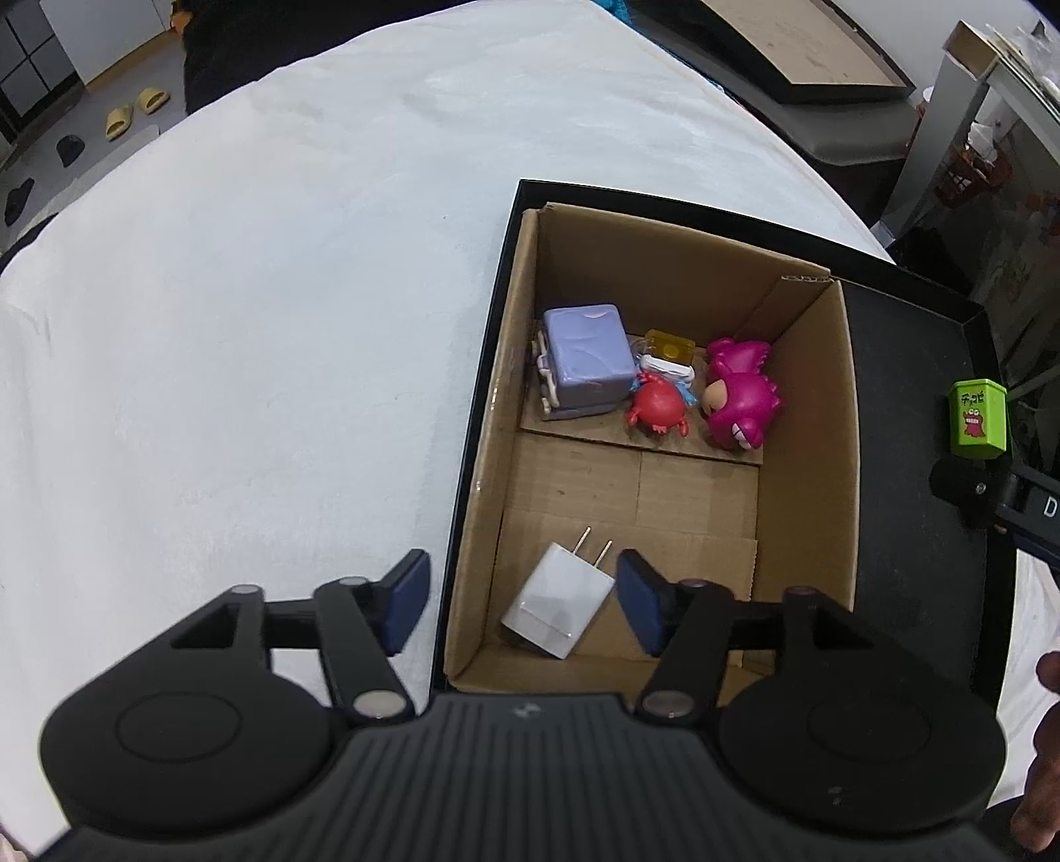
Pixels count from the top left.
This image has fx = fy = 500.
The real width of the red crab is roughly 27 millimetres.
Looking at the white cloth and the cardboard box, the camera sits closer to the cardboard box.
Comparing how far the white plug charger and the black tray are from the camera, the farther is the black tray.
The camera is separated from the lilac cube toy by 219 millimetres.
